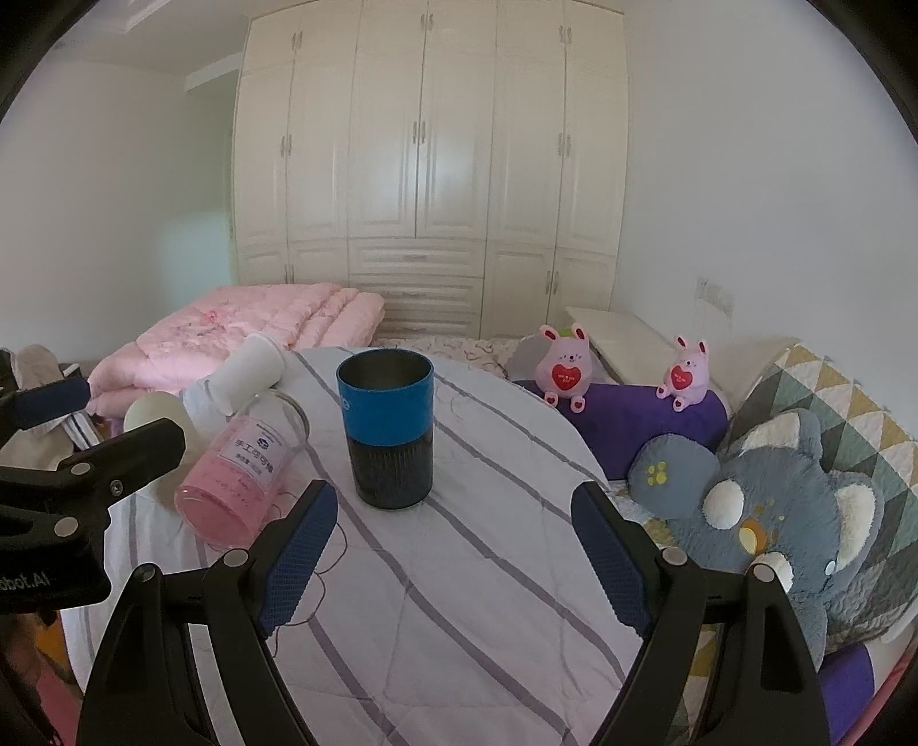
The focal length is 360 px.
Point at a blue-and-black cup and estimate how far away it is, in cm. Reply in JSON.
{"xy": [396, 465], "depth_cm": 23.5}
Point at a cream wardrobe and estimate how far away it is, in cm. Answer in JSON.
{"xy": [431, 156], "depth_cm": 159.6}
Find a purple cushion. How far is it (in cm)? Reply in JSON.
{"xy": [619, 418], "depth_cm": 66.7}
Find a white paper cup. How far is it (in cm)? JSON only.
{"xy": [253, 369], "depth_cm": 35.8}
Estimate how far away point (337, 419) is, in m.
0.355
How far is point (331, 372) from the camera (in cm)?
44.4
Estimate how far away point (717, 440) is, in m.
0.653
